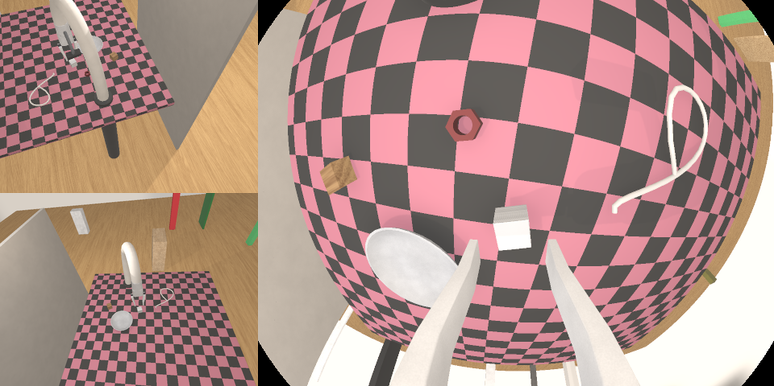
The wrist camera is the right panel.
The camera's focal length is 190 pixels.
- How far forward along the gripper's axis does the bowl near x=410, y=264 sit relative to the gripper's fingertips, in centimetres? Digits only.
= 5.9
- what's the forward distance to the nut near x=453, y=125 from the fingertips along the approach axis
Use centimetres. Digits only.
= 5.0
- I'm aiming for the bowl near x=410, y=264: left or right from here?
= left
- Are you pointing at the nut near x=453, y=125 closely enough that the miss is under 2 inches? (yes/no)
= No
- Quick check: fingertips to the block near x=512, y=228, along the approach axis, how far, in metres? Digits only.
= 0.032
